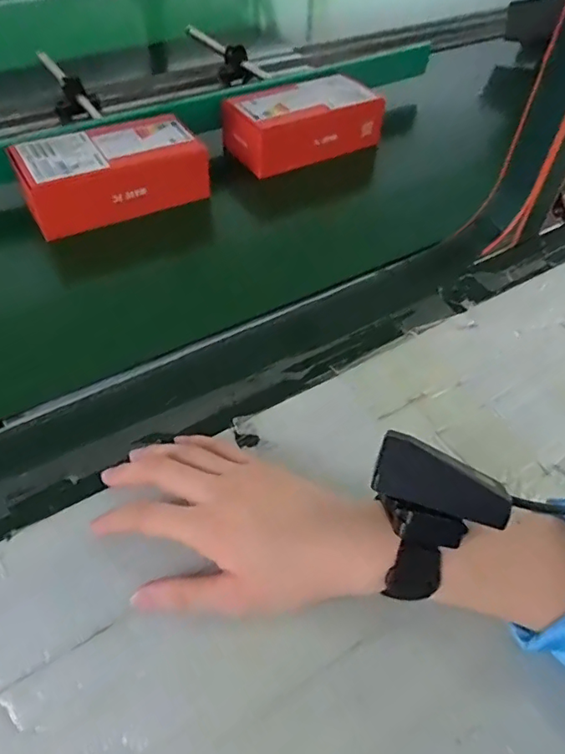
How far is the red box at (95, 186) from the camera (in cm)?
55.6
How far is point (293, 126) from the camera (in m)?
0.62
